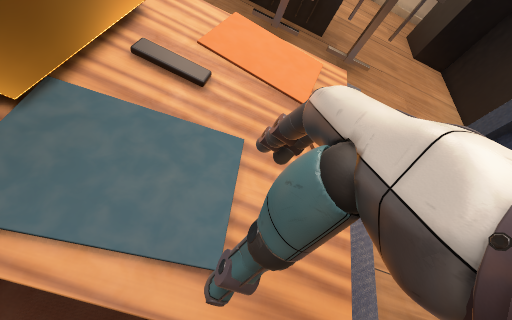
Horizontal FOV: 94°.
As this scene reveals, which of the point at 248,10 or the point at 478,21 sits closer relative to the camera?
the point at 248,10

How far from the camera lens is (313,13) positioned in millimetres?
1875

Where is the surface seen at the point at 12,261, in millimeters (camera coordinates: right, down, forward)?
(-285, 119, 279)

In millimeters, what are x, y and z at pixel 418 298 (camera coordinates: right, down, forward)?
(46, 39, 67)

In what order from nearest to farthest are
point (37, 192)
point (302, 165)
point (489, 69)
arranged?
point (302, 165)
point (37, 192)
point (489, 69)

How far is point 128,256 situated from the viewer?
32.0cm

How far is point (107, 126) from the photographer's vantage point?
399 mm

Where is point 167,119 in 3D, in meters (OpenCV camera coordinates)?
(-0.166, -0.076, 0.446)

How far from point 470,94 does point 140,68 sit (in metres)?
2.676

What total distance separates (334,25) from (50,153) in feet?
8.127

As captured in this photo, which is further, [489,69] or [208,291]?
[489,69]

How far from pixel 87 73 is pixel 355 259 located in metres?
1.073

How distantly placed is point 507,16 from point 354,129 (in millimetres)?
3111

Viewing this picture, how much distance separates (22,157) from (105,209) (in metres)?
0.136

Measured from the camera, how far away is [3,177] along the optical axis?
312 mm

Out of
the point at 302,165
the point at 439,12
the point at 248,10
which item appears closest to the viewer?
the point at 302,165

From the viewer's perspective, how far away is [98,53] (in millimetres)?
483

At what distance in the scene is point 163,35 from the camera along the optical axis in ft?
1.901

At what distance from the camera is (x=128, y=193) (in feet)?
1.163

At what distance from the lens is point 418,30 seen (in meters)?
2.569

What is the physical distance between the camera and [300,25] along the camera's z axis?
196.3cm

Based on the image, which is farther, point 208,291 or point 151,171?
point 151,171

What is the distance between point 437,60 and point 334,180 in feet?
10.296
